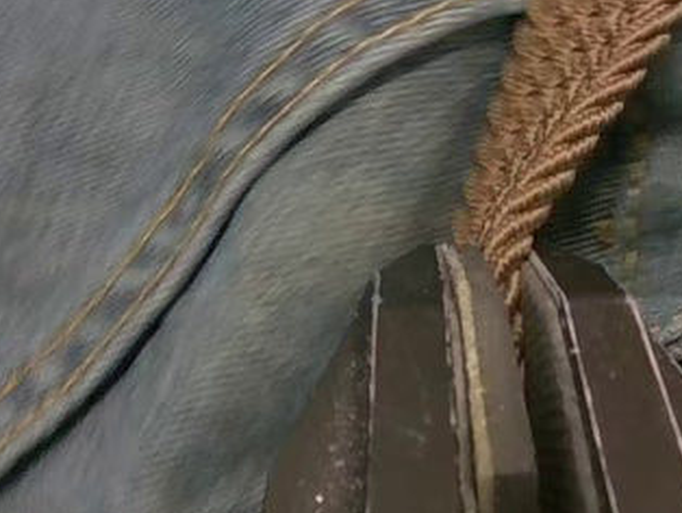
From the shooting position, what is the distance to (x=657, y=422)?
6.3 centimetres

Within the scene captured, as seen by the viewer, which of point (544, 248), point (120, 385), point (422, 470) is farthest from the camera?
point (120, 385)

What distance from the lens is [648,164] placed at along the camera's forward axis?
0.102 metres

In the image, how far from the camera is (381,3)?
0.108 m

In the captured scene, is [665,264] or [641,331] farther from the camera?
[665,264]

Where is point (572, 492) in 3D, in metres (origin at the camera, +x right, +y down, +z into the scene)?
(0.017, 0.017, 0.063)

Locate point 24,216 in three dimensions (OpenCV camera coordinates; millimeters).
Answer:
(-40, -5, 115)

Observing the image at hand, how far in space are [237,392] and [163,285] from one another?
0.019 m

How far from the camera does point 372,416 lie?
65mm

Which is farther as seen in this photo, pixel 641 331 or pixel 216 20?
pixel 216 20

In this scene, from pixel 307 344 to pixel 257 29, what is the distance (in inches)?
1.70

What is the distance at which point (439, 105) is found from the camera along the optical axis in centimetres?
10.3

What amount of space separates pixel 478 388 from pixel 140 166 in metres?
0.064

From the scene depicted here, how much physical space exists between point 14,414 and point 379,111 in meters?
0.056

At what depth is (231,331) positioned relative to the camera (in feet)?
0.321

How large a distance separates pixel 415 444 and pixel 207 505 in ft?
0.127

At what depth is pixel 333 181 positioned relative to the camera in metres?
0.102

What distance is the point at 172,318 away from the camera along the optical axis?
107mm

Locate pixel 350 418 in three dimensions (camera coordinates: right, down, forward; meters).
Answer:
(0.001, 0.013, 0.068)

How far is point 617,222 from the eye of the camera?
0.101 m

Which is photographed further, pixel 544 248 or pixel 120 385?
pixel 120 385

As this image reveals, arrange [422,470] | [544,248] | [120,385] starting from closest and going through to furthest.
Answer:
[422,470]
[544,248]
[120,385]
